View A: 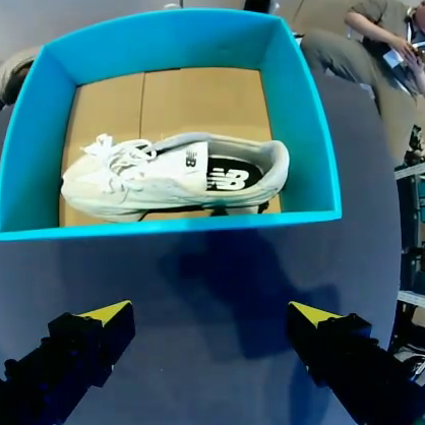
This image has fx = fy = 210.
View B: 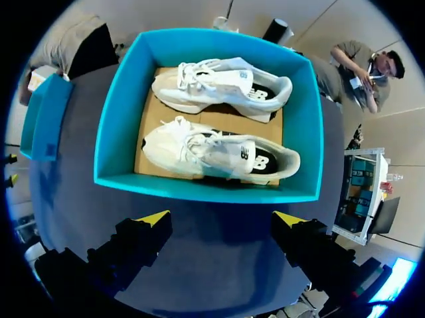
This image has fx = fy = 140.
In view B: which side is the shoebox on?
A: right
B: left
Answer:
A: right
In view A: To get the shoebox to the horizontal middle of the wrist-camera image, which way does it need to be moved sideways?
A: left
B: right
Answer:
B: right
